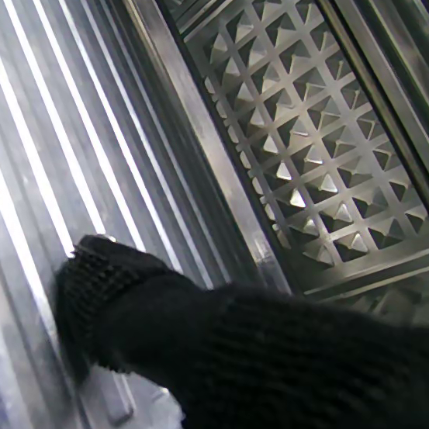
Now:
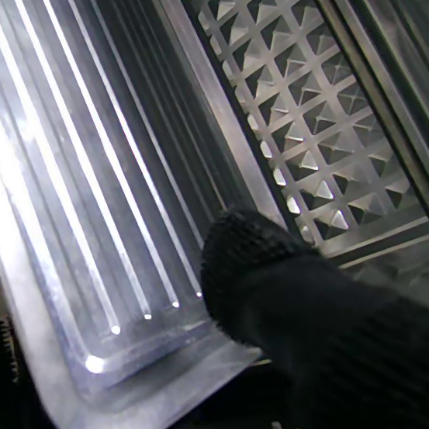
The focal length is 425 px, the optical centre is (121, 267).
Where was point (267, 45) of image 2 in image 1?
[286, 69]
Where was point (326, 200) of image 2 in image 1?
[345, 223]
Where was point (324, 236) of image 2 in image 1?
[344, 258]
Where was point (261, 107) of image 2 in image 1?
[279, 129]
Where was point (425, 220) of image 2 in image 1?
out of view
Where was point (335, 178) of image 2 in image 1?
[355, 202]
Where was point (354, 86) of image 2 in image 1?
[372, 112]
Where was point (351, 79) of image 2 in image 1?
[368, 105]
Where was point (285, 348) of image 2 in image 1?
on the gripper
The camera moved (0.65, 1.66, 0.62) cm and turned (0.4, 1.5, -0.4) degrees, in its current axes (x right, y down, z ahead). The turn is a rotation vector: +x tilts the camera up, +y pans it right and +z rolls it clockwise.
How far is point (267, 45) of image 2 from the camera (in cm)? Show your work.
Same point in image 1: (286, 69)
Lens distortion: small
Without the rotation = (286, 69) rotated by (-0.4, -1.5, 0.4) degrees = (274, 76)
Parallax in y = 76 - 45 = 31 px
Pixels from centre = 76 - 267 = -191 px
Depth = (focal length × move down - pixels from centre × move ahead) / parallax = (425 × 1.66 - (-191) × 0.62) / 31 = (705.5 - (-118.42)) / 31 = 823.92 / 31 = 26.6 cm
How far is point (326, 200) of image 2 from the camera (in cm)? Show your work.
Same point in image 1: (345, 223)
Lens distortion: small
Without the rotation = (345, 223) rotated by (-0.4, -1.5, 0.4) degrees = (331, 228)
Parallax in y = 228 - 200 = 28 px
Pixels from centre = 228 - 267 = -39 px
Depth = (focal length × move down - pixels from centre × move ahead) / parallax = (425 × 1.66 - (-39) × 0.62) / 28 = (705.5 - (-24.18)) / 28 = 729.68 / 28 = 26.1 cm
